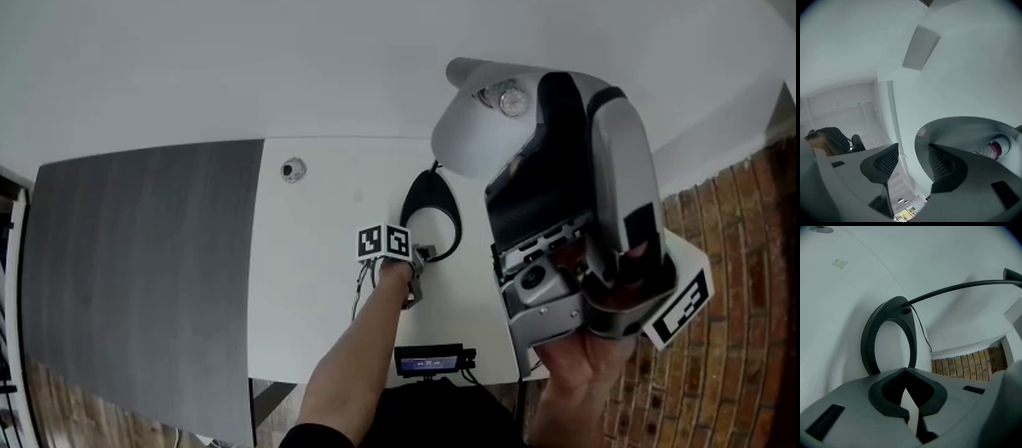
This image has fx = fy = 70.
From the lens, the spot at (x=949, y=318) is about 349 mm away.
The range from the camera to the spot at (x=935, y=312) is 317 mm.
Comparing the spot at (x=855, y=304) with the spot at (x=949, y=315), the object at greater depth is the spot at (x=949, y=315).
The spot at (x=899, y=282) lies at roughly 204 mm from the camera.
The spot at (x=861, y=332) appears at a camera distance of 83 mm.
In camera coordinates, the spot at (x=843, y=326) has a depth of 55 mm.
